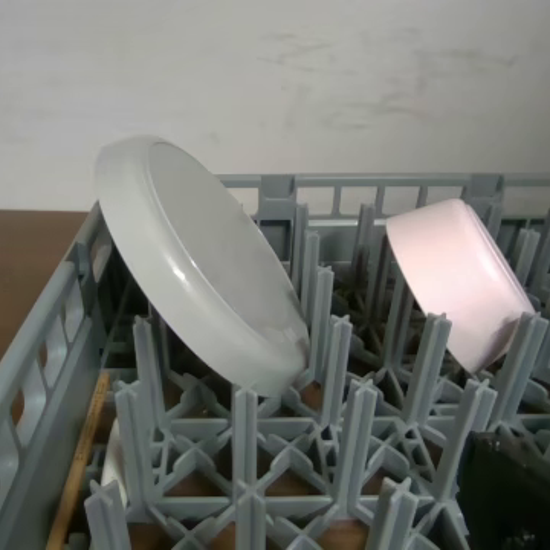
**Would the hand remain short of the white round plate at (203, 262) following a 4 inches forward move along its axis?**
yes

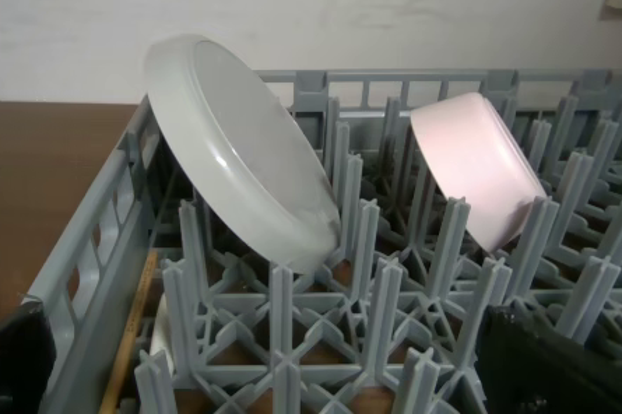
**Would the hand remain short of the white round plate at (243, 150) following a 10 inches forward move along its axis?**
no

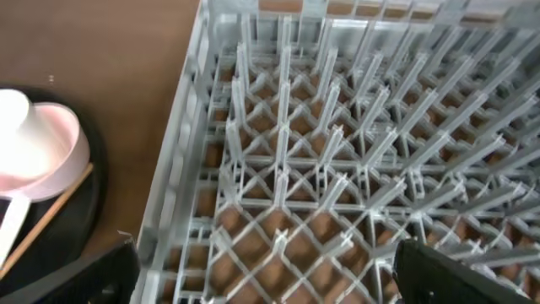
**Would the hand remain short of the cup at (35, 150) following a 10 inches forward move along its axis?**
no

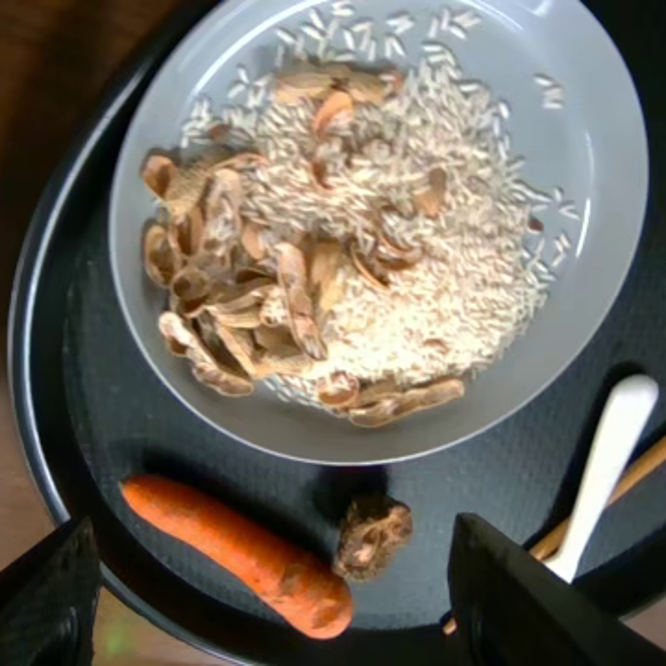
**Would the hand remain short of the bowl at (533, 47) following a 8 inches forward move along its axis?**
no

